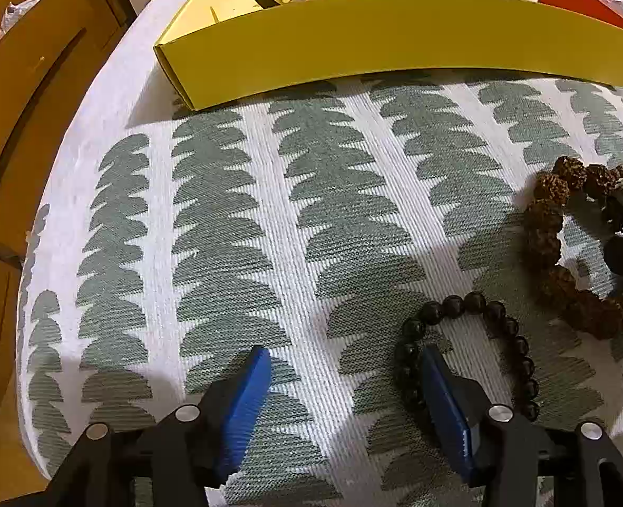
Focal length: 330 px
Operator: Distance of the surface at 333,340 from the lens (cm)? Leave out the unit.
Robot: 12.4
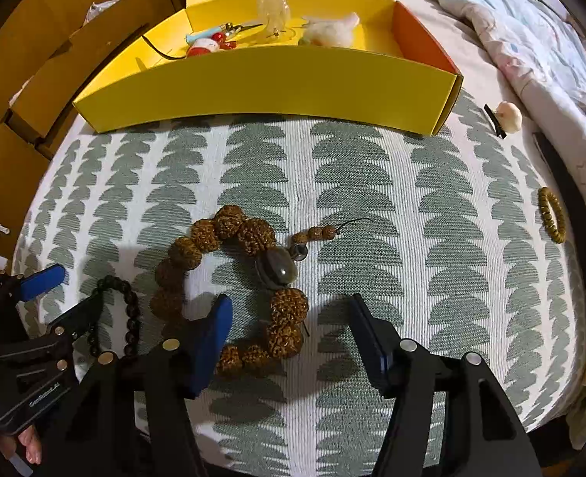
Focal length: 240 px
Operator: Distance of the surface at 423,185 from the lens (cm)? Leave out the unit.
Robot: 13.0
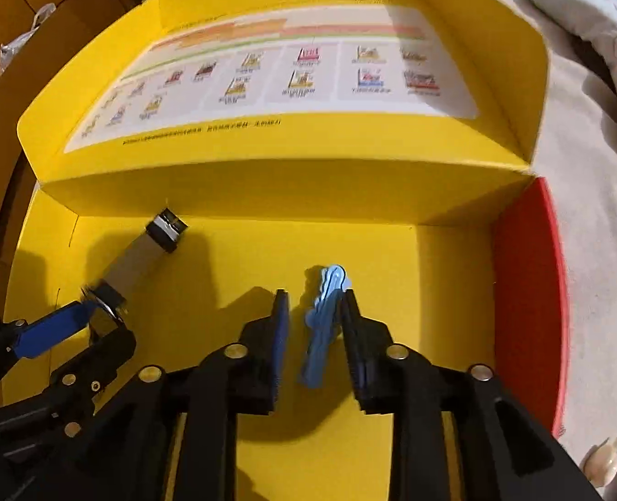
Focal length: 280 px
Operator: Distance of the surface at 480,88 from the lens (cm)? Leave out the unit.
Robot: 10.9
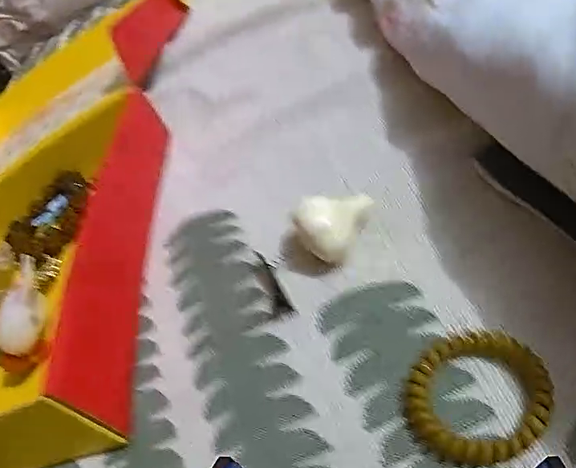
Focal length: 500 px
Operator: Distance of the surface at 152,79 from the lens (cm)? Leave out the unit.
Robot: 45.4
